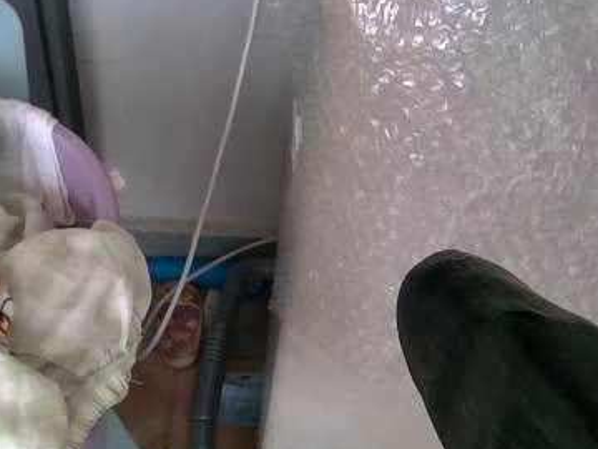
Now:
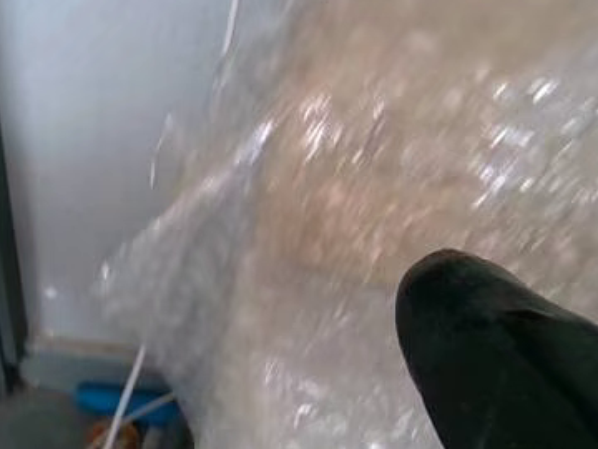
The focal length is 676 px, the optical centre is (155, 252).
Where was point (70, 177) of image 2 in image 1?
[131, 58]
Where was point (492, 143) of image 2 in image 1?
out of view
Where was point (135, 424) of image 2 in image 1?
[196, 286]
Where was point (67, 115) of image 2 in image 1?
[127, 1]
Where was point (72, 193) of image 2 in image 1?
[133, 74]
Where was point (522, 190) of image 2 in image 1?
out of view
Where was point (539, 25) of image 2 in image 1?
out of view
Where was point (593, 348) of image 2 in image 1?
on the gripper
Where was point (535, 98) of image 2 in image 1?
out of view
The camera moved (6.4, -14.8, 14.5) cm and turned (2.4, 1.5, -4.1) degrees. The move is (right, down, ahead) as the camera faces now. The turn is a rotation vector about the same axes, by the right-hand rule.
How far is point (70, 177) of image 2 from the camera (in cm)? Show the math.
Match in image 1: (131, 58)
Lens distortion: small
Corrected for the turn = (131, 58) rotated by (-2.4, -1.5, 4.1) degrees = (126, 86)
Disparity in y = 86 - 177 = -91 px
Pixels from centre = 86 - 252 = -166 px
Depth = (focal length * move down - pixels from centre * move ahead) / disparity = (676 * (-14.8) - (-166) * 14.5) / (-91) = (-10004.8 - (-2407)) / (-91) = -7597.8 / (-91) = 83.5 cm
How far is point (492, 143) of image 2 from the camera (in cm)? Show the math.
Match in image 1: out of view, so can't triangulate
Estimated depth ≈ 13.8 cm
